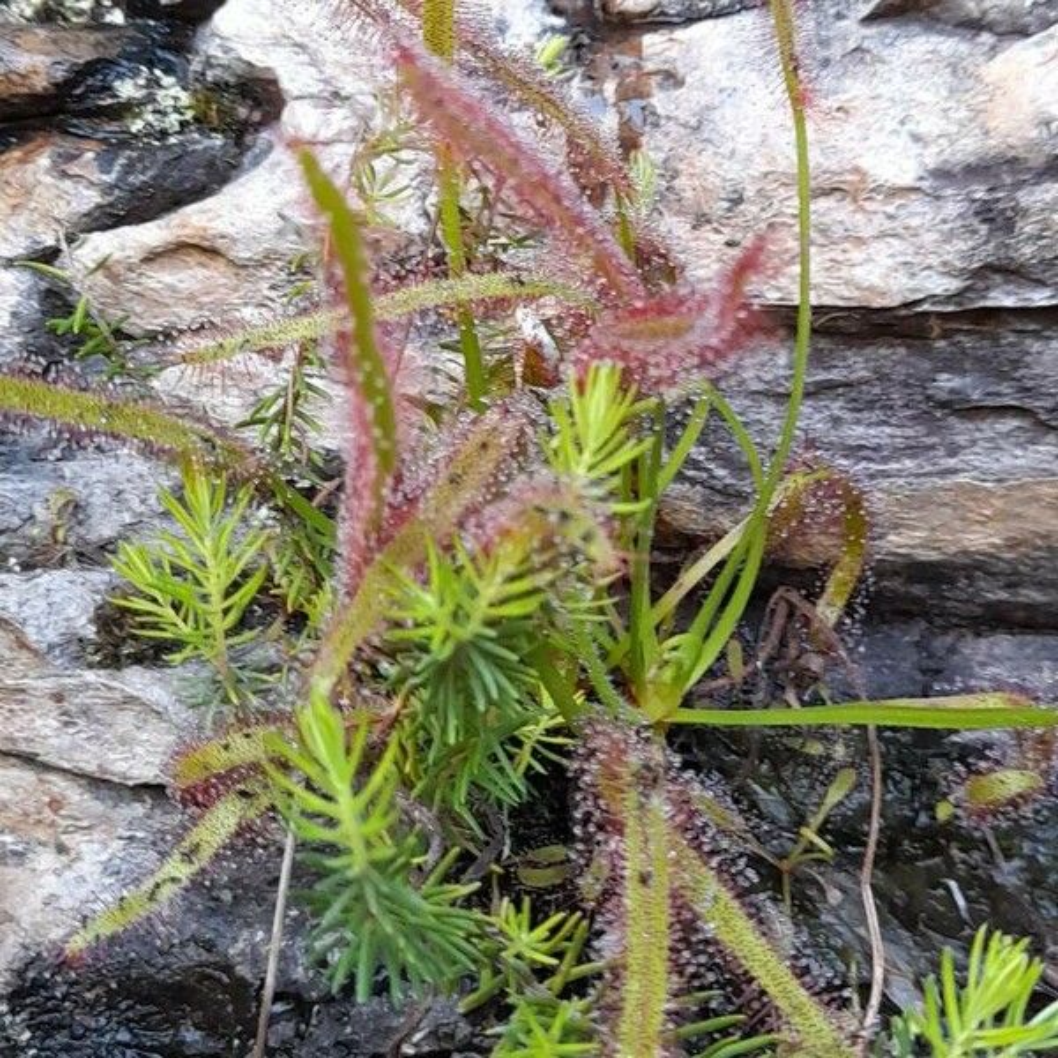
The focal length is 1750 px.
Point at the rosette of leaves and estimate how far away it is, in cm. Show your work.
Location: (367, 861)
Endpoints: (300, 709), (424, 988)
Span in the image = √((424 − 300)² + (988 − 709)²) = 305 px
True span ≈ 4.1 cm
Depth = focal length × true span / span in the image = 1750 × 4.1 / 305 = 23.5 cm
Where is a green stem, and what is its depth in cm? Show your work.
Location: (455, 272)
Endpoints: (441, 150), (478, 408)
Span in the image = √((478 − 441)² + (408 − 150)²) = 261 px
True span ≈ 4.3 cm
Depth = focal length × true span / span in the image = 1750 × 4.3 / 261 = 28.8 cm
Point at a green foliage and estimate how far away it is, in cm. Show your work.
Location: (387, 311)
Endpoints: (178, 357), (577, 290)
Span in the image = √((577 − 178)² + (357 − 290)²) = 405 px
True span ≈ 6.4 cm
Depth = focal length × true span / span in the image = 1750 × 6.4 / 405 = 27.7 cm
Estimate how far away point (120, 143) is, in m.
0.368
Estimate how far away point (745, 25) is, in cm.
34.3
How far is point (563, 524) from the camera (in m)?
0.229
